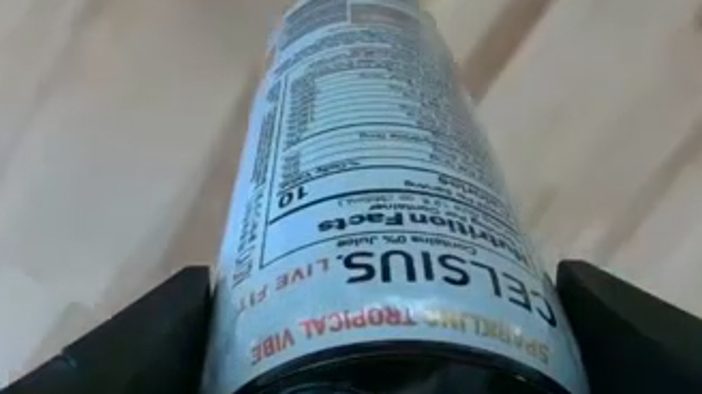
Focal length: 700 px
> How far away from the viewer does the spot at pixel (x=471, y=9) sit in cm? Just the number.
29
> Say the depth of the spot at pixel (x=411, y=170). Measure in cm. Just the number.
10
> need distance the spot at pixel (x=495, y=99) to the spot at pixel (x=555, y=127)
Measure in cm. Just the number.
3
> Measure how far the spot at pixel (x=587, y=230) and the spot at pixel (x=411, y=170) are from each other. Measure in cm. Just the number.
25
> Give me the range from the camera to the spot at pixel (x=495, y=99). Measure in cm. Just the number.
30
